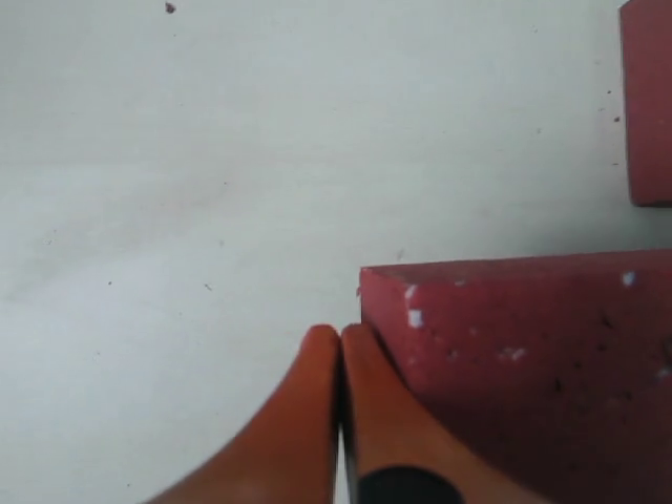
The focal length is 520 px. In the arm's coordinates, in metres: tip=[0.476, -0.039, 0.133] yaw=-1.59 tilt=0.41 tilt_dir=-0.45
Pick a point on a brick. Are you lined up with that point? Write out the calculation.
Brick: pixel (538, 357)
Spot straight below the gripper: (286, 295)
Error right in the picture ≈ 0.029 m
Error up in the picture ≈ 0.009 m, after correcting for the viewing angle (in raw pixels, the point is below the landing spot)
Picture right, in the arm's axes = (cos(yaw), sin(yaw)) = (cos(-1.59), sin(-1.59)) = (-0.019, -1.000)
Picture up, in the arm's axes = (-sin(yaw), cos(yaw)) = (1.000, -0.019)
Move = error right × picture right + error up × picture up = 0.029 × (-0.019, -1.000) + 0.009 × (1.000, -0.019) = (0.008, -0.029) m
New position = tip + move = (0.476, -0.039) + (0.008, -0.029) = (0.484, -0.068) m
Length of the move = √(0.008² + (-0.029)²) = 0.030 m
Lined up (within 0.02 m)? 0.030 ≥ 0.02, so no
